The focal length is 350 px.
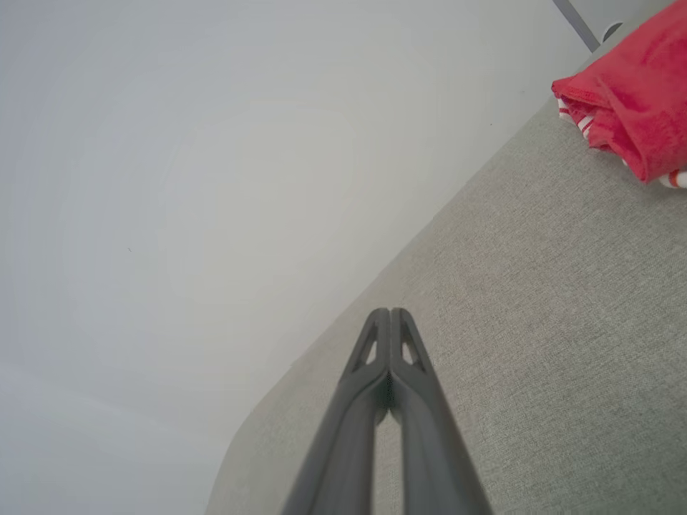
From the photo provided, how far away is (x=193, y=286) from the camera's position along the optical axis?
0.747 m

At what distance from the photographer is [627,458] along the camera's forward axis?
5.14 inches

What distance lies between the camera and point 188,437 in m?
1.078

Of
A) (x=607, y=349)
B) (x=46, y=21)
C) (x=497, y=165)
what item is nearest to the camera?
(x=607, y=349)

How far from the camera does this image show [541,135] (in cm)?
30.7

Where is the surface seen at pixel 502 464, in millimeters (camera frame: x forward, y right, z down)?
(177, 83, 110)

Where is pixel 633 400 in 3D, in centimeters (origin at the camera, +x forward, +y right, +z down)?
(13.8, 12.6, 6.3)

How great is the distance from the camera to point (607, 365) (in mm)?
154

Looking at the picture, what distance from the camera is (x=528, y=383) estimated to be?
0.607 ft

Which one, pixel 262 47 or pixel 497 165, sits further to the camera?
pixel 262 47

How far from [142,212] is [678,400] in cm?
72.3

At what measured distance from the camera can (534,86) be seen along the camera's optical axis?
1.659 ft

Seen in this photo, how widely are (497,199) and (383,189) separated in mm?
324

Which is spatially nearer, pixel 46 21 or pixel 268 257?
pixel 46 21

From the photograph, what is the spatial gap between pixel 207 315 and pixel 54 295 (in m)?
0.294

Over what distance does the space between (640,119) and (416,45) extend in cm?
41.9

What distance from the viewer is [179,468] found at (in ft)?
3.648

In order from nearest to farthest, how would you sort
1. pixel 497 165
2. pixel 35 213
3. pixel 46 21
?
pixel 497 165, pixel 46 21, pixel 35 213

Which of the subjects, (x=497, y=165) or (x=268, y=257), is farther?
(x=268, y=257)

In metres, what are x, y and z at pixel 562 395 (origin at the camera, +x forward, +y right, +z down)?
(0.166, 0.110, 0.070)

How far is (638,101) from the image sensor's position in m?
0.163

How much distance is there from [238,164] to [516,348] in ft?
1.717

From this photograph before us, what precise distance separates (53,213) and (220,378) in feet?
1.607
